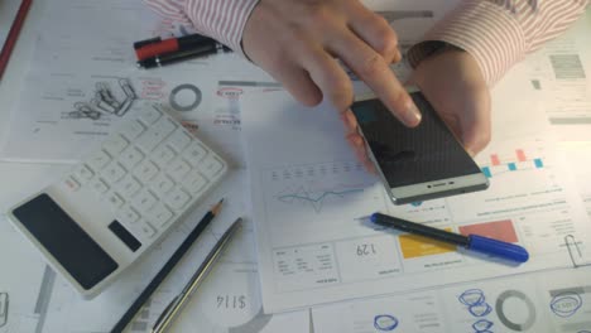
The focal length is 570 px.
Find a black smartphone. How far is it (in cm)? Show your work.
Location: (416, 153)
Opposite edges: (351, 107), (481, 189)
Apparent span = √((481 − 351)² + (189 − 107)²) = 154 px
Real span ≈ 12.9 cm
Distance = focal length × real span / apparent span = 570 × 12.9 / 154 = 47.7 cm
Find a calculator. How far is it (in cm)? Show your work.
Location: (120, 198)
Opposite edges: (44, 256), (198, 140)
Apparent span = √((198 − 44)² + (256 − 140)²) = 193 px
Real span ≈ 15.9 cm
Distance = focal length × real span / apparent span = 570 × 15.9 / 193 = 47.0 cm
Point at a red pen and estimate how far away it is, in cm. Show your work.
Location: (168, 46)
Opposite edges: (135, 51), (211, 38)
Apparent span = √((211 − 135)² + (51 − 38)²) = 77 px
Real span ≈ 7.3 cm
Distance = focal length × real span / apparent span = 570 × 7.3 / 77 = 54.0 cm
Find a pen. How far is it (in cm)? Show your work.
Location: (456, 239)
Opposite edges: (370, 217), (528, 256)
Apparent span = √((528 − 370)² + (256 − 217)²) = 163 px
Real span ≈ 13.4 cm
Distance = focal length × real span / apparent span = 570 × 13.4 / 163 = 46.9 cm
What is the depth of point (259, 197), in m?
0.49
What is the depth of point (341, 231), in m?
0.48
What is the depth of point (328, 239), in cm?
47.3
